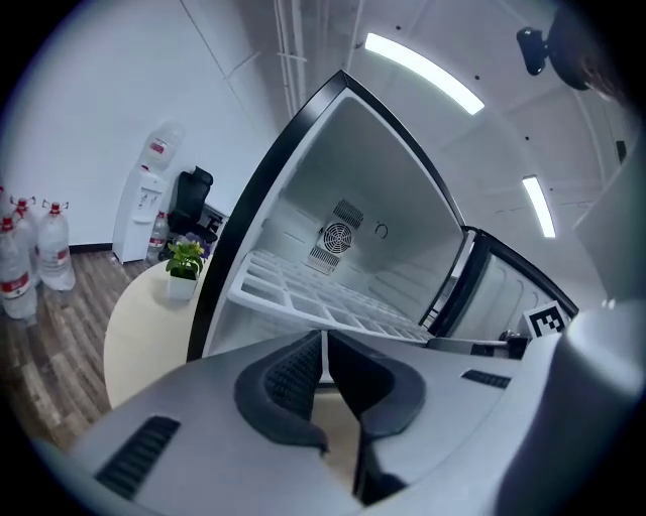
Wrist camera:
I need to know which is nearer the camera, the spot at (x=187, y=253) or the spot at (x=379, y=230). The spot at (x=187, y=253).
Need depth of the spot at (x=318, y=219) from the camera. Approx. 14.6 in.
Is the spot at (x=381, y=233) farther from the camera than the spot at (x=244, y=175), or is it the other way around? The spot at (x=244, y=175).
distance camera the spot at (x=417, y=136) Approx. 84.7 in.
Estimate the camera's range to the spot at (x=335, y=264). Approx. 16.6 in.
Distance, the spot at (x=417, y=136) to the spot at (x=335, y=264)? Approx. 132.5 in.
